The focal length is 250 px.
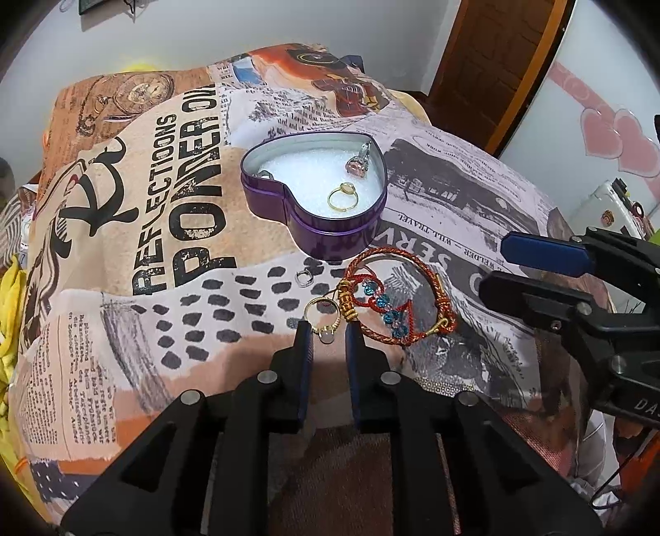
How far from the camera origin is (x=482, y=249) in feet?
0.52

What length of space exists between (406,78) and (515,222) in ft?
6.68

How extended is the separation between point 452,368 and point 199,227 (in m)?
0.17

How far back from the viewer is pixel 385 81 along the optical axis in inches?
59.09

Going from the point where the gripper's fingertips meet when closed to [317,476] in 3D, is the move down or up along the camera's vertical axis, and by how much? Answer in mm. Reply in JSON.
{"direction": "down", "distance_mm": 48}

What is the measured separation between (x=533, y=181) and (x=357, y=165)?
114.3 centimetres

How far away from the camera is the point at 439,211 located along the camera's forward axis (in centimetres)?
17.5

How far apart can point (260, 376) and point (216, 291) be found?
0.199ft

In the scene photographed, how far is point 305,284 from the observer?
5.56 inches

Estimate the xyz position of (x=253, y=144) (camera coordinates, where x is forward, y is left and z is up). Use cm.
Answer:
(19.1, 6.5, 10.3)

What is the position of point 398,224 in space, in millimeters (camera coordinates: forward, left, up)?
(167, -46, 28)

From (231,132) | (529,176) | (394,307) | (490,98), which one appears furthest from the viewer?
(490,98)

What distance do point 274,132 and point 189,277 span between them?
0.510 feet

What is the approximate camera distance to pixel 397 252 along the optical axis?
0.15 m

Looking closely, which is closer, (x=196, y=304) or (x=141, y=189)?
(x=196, y=304)

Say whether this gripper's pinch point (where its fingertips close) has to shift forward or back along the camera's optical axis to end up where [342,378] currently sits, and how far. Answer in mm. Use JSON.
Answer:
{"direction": "back", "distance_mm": 20}

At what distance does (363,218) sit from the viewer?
0.434ft

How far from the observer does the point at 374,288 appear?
0.14 m

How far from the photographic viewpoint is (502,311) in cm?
9.0

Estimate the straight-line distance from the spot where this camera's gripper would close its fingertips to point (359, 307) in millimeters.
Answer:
20

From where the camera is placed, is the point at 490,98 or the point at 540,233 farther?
the point at 490,98

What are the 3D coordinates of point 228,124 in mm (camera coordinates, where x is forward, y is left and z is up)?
(206, 100, 138)

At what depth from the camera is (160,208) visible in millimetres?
149

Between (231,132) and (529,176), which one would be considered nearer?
(231,132)

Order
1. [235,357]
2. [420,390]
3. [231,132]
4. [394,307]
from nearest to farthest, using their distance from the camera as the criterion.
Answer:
[420,390]
[235,357]
[394,307]
[231,132]

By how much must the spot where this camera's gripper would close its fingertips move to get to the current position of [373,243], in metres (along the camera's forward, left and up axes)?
(0.028, -0.027, 0.049)
